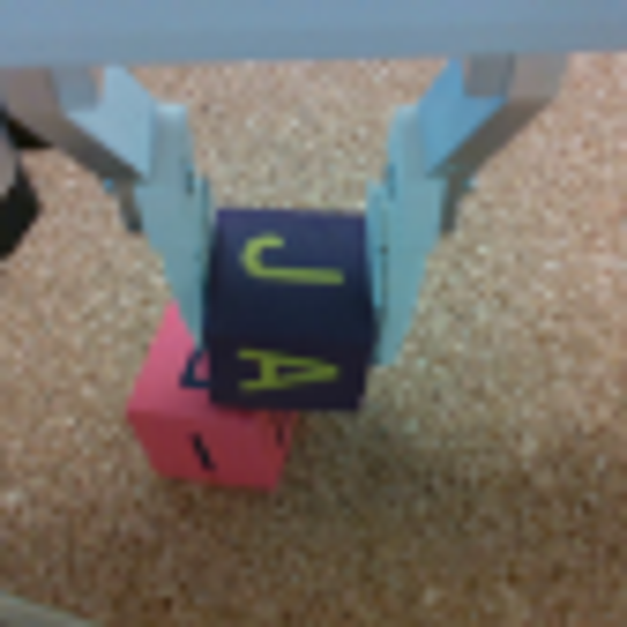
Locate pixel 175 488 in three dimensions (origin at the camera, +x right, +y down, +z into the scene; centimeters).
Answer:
(-4.0, 4.8, 21.6)

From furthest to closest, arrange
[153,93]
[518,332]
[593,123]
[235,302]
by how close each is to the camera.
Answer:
1. [153,93]
2. [593,123]
3. [518,332]
4. [235,302]

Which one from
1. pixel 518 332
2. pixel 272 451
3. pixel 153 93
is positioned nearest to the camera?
pixel 272 451

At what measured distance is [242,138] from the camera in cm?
30.7

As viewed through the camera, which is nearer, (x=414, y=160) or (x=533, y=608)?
(x=414, y=160)

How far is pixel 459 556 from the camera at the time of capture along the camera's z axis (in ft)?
0.643

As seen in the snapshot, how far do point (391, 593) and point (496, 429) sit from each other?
5.4 cm

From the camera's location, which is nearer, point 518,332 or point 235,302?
point 235,302

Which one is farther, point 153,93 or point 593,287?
point 153,93

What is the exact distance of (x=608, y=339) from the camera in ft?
0.757

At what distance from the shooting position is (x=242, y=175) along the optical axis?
0.294m

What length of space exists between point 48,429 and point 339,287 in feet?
0.354

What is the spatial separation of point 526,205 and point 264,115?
112mm

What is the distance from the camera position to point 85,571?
0.205 metres

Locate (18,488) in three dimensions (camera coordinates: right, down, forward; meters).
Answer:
(-0.085, 0.049, 0.222)

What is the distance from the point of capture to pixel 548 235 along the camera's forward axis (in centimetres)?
25.8

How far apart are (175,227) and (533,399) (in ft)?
0.383

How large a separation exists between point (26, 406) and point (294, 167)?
0.414ft

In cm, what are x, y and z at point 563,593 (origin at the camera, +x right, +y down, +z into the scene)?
(5.7, 6.6, 18.8)

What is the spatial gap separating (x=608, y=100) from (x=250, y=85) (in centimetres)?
14.1

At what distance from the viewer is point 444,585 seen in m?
0.192

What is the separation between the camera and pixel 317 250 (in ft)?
0.611

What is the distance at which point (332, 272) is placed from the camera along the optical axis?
0.597ft
